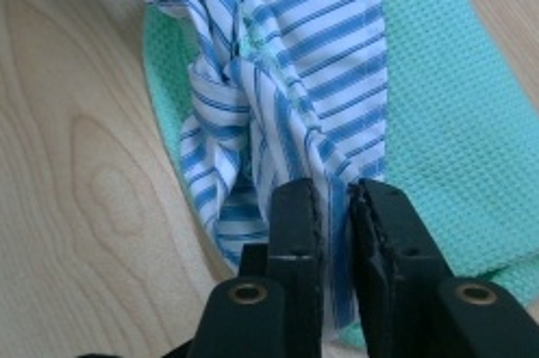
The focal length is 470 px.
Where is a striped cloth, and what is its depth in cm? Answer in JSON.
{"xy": [274, 3], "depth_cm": 15.2}
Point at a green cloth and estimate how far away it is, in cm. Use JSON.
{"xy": [479, 165], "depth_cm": 14.6}
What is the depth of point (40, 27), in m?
0.16
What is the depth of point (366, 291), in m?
0.08
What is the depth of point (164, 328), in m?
0.13
